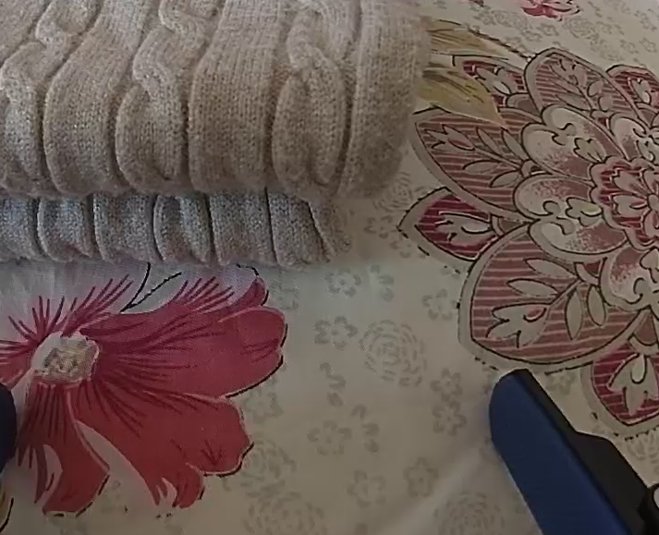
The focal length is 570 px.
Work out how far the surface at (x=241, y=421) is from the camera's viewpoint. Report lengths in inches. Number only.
4.1
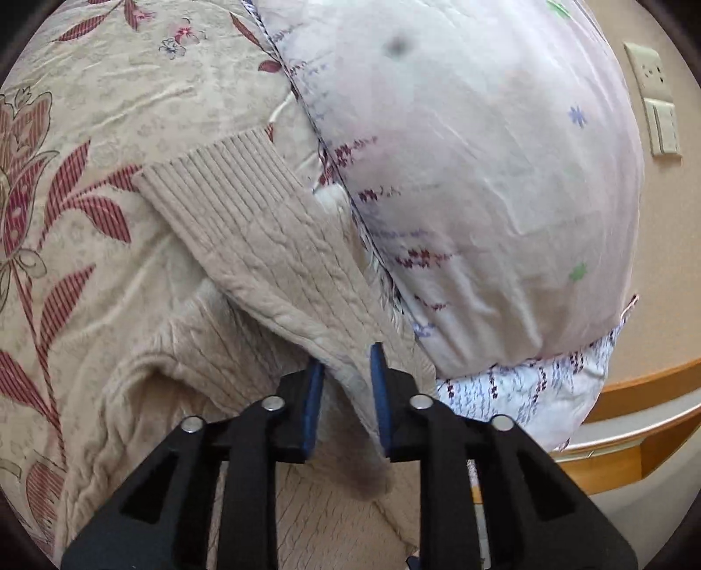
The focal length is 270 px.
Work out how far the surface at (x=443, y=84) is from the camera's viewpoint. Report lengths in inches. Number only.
4.4
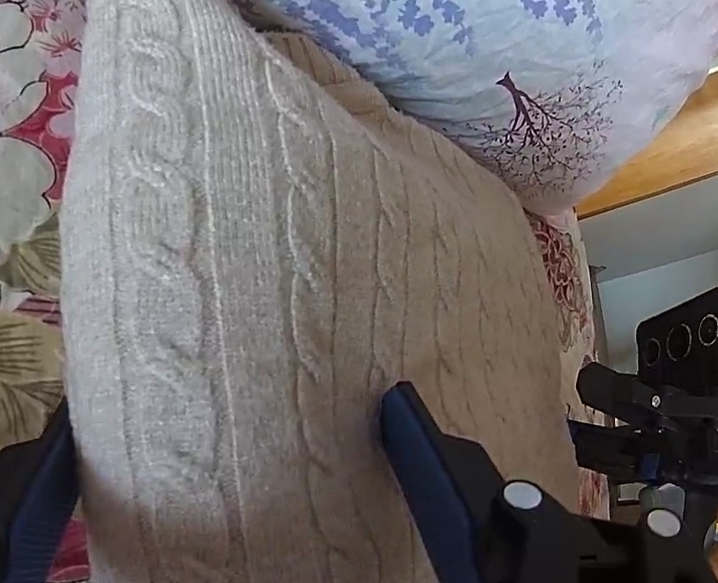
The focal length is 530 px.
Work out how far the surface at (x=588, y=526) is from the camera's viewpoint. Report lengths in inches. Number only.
3.1
